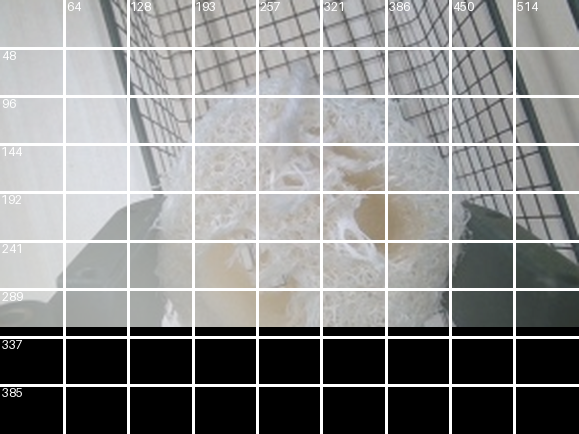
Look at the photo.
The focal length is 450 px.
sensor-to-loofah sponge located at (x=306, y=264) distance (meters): 0.08
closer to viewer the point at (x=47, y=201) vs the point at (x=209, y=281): point at (x=209, y=281)
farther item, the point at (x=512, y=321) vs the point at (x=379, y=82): point at (x=379, y=82)
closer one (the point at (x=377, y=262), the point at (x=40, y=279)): point at (x=377, y=262)
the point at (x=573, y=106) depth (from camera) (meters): 0.25
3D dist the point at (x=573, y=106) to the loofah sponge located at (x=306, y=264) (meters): 0.23
